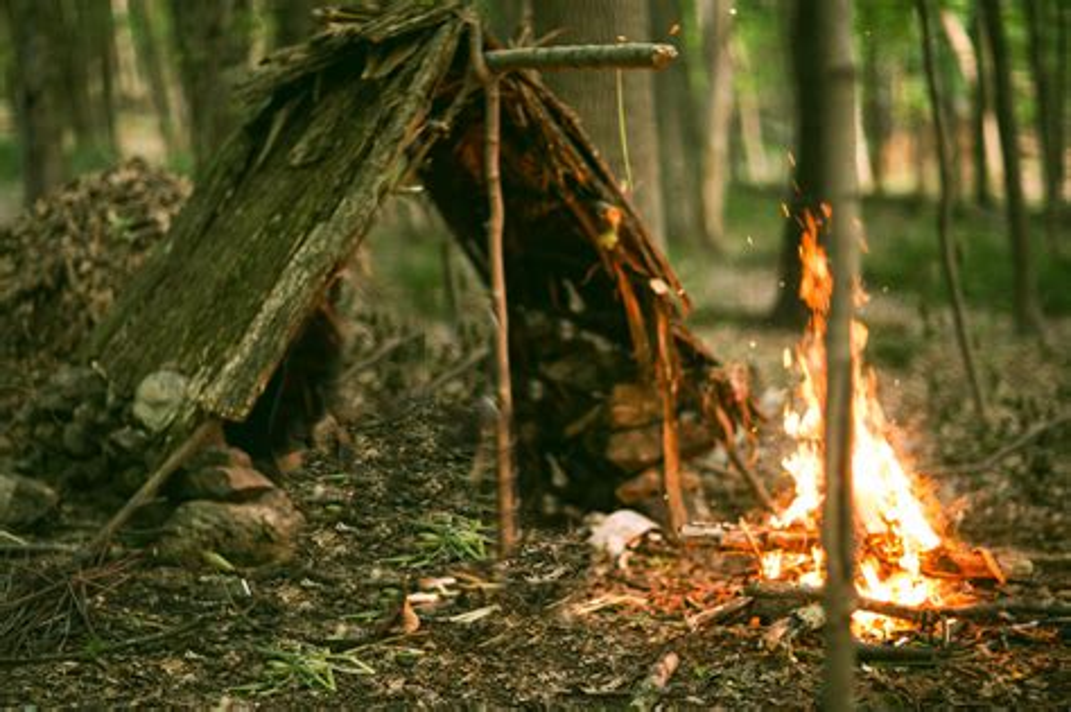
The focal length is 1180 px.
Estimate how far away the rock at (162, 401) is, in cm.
514.5
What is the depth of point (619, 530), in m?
5.65
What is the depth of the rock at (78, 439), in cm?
548.8
